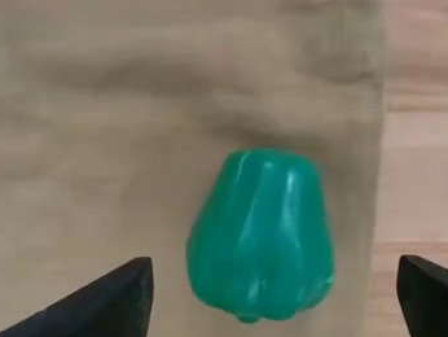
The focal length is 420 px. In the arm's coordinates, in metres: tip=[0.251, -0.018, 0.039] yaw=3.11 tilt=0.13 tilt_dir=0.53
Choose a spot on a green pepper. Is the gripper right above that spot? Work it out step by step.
Green pepper: pixel (260, 237)
Going straight down, the gripper lands at: (283, 229)
Gap right in the picture: about -0.007 m
Gap up in the picture: about -0.002 m
Picture right, in the arm's axes = (cos(yaw), sin(yaw)) = (cos(3.11), sin(3.11)) = (-1.000, 0.032)
Picture up, in the arm's axes = (-sin(yaw), cos(yaw)) = (-0.032, -1.000)
Move = gap right * picture right + gap up * picture up = -0.007 * (-1.000, 0.032) + (-0.002) * (-0.032, -1.000) = (0.007, 0.002) m
Target = tip + move = (0.251, -0.018) + (0.007, 0.002) = (0.258, -0.016) m
Length of the move = sqrt(0.007^2 + 0.002^2) = 0.007 m
Lined up (within 0.02 m)? 0.007 < 0.02, so yes
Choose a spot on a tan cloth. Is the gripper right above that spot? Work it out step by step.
Tan cloth: pixel (13, 110)
Going straight down, the gripper lands at: (283, 229)
Gap right in the picture: about -0.100 m
Gap up in the picture: about 0.030 m
Picture right, in the arm's axes = (cos(yaw), sin(yaw)) = (cos(3.11), sin(3.11)) = (-1.000, 0.032)
Picture up, in the arm's axes = (-sin(yaw), cos(yaw)) = (-0.032, -1.000)
Move = gap right * picture right + gap up * picture up = -0.100 * (-1.000, 0.032) + 0.030 * (-0.032, -1.000) = (0.099, -0.033) m
Target = tip + move = (0.251, -0.018) + (0.099, -0.033) = (0.350, -0.051) m
Length of the move = sqrt(0.099^2 + (-0.033)^2) = 0.104 m
Lined up (within 0.02 m)? 0.104 >= 0.02, so no
